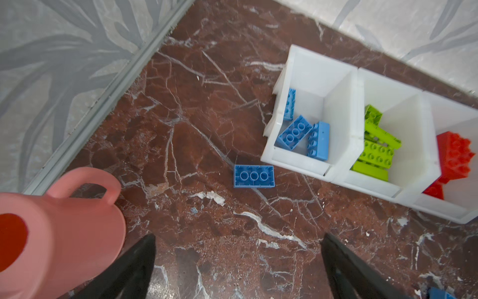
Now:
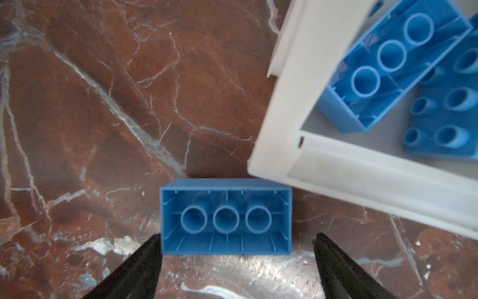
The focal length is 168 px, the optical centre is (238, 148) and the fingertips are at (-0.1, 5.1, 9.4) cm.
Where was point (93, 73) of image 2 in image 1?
[204, 132]
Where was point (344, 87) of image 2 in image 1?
[285, 139]
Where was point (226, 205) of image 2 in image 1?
[254, 171]
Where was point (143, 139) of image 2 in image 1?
[220, 154]
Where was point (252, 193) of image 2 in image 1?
[262, 167]
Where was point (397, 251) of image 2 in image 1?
[311, 197]
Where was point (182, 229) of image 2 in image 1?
[240, 179]
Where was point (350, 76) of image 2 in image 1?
[285, 136]
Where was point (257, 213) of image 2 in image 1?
[263, 174]
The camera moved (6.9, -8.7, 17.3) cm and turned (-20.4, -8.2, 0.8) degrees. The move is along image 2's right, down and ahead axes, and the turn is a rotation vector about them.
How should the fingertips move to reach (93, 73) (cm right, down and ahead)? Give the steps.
In image 1: (204, 132)
Lens distortion: small
With the camera's turn undone = (204, 132) rotated by (20.4, 8.2, -0.8) degrees = (226, 68)
Shift in x = 226 - 93 = 133 px
Pixels from centre = 226 - 238 = -12 px
Depth = (focal length * move right - pixels from centre * move ahead) / shift = (168 * 6.9 - (-12) * 17.3) / 133 = (1159.2 - (-207.6)) / 133 = 1366.8 / 133 = 10.3 cm
Right of the camera ~ -8.9 cm
Down from the camera ~ -4.3 cm
From the fingertips = (right, down, depth) - fingertips = (-8.9, -4.3, 10.3) - (-0.1, 5.1, 9.4) = (-8.8, -9.4, 0.9) cm
Would closing now pinch that exact spot? no
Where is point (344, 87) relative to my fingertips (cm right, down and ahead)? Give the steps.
In image 1: (285, 139)
Lens distortion: small
With the camera's turn undone = (285, 139) rotated by (20.4, 8.2, -0.8) degrees = (318, 72)
Shift in x = 318 - 344 = -26 px
Pixels from centre = 318 - 238 = 80 px
Depth = (focal length * move right - pixels from centre * move ahead) / shift = (168 * 6.9 - 80 * 17.3) / (-26) = (1159.2 - 1384) / (-26) = -224.8 / (-26) = 8.6 cm
Right of the camera ~ 5.5 cm
Down from the camera ~ -2.9 cm
From the fingertips = (right, down, depth) - fingertips = (5.5, -2.9, 8.6) - (-0.1, 5.1, 9.4) = (5.6, -8.0, -0.8) cm
Would closing now pinch that exact spot? no
